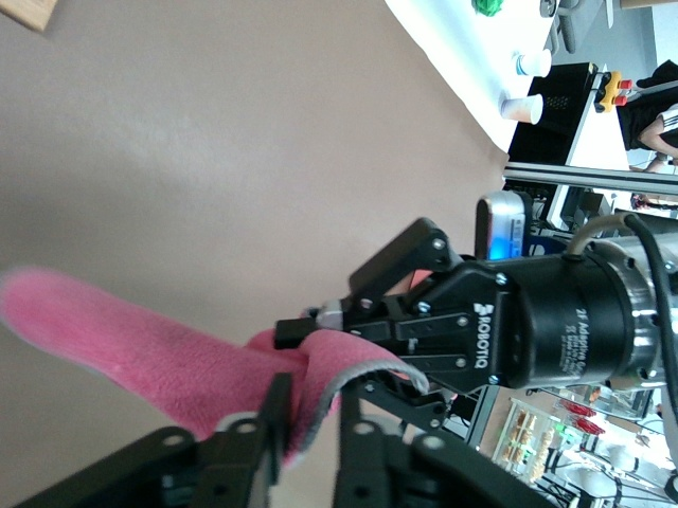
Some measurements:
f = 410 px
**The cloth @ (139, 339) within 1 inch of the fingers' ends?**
no

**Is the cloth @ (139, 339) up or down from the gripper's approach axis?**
up

